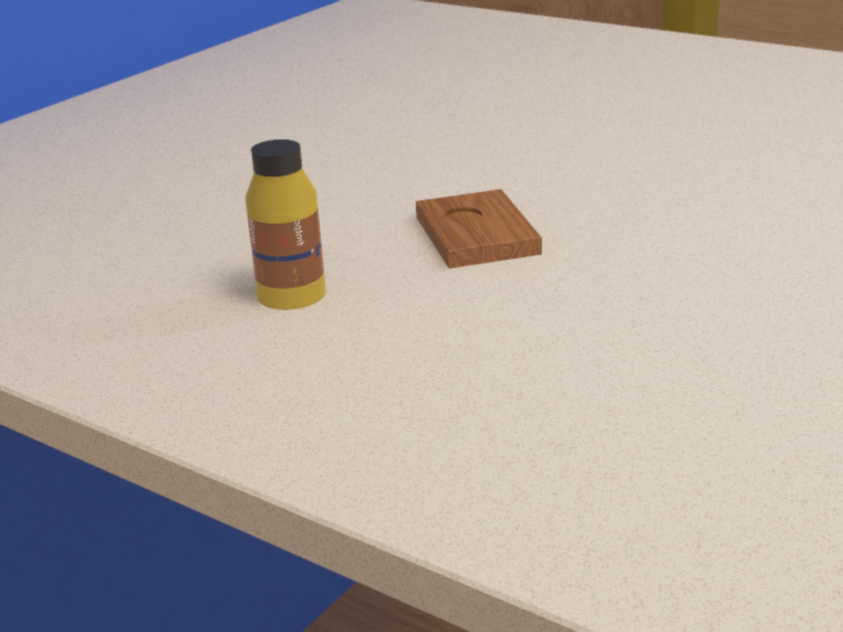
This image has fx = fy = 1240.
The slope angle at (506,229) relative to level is 0 deg.
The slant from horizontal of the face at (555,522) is 0 deg.
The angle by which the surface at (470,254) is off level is 89 deg.
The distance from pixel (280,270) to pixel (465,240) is 13.2 cm.
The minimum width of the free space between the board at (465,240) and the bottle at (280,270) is 8.2 cm.
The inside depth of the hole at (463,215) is 0.3 cm.
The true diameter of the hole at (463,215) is 2.7 cm.
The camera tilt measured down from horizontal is 28 deg.
